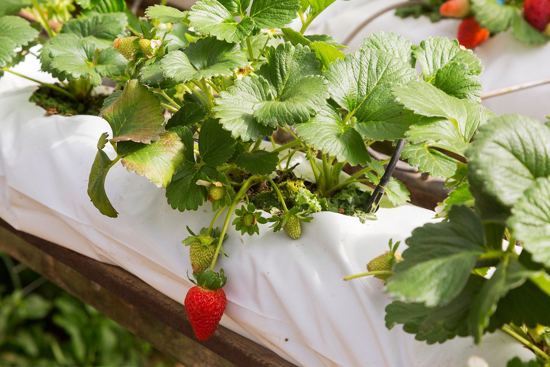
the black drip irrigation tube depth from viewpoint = 20 inches.
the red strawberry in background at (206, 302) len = 2 inches.
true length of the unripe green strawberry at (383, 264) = 1 inch.
